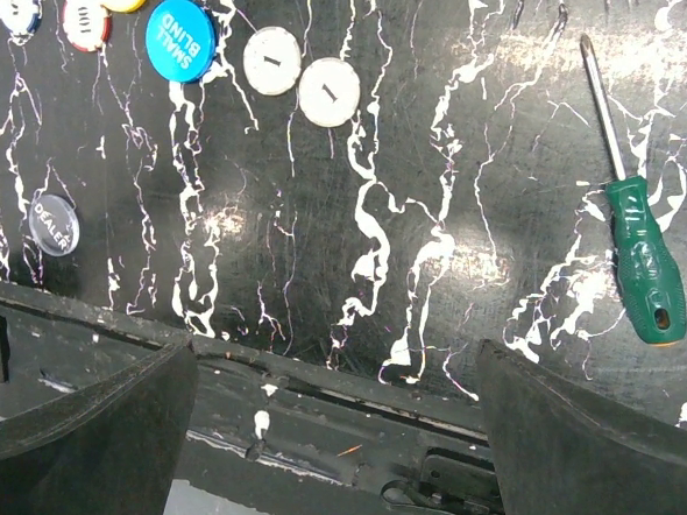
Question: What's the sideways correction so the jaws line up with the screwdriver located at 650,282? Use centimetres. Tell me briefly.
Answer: 15.6 centimeters right to line up with the screwdriver.

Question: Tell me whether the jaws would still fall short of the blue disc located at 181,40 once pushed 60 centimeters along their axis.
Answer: no

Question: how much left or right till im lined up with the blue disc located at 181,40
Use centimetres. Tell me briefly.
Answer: Should be 9.8 centimeters left.

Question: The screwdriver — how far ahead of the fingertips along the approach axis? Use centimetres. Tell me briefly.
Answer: 7.7 centimeters ahead.

